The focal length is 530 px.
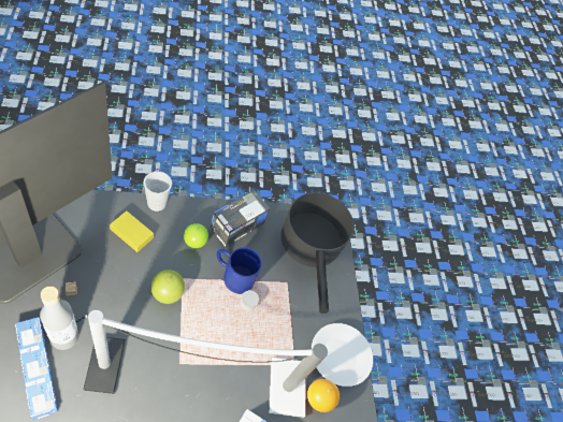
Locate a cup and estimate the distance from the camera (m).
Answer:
(157, 186), 1.333 m

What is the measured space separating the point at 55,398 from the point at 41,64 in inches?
75.39

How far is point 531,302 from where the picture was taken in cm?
234.5

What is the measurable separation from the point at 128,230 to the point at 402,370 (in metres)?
1.264

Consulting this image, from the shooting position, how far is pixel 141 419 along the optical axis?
3.504 feet

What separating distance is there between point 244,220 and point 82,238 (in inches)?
15.73

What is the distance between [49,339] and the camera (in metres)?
1.083

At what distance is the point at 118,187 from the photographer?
2.187 m

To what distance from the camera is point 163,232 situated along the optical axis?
4.307ft

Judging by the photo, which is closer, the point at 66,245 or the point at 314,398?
the point at 314,398

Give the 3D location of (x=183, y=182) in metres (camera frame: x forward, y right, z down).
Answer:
(2.275, -0.433, -0.127)

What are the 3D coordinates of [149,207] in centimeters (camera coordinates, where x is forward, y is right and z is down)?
(133.9, -34.2, -0.8)

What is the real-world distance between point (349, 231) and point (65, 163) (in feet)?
2.308

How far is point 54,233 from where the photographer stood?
1.232 meters

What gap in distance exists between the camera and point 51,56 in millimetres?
2498

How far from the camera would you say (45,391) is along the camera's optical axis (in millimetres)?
1021

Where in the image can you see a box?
(240, 217)
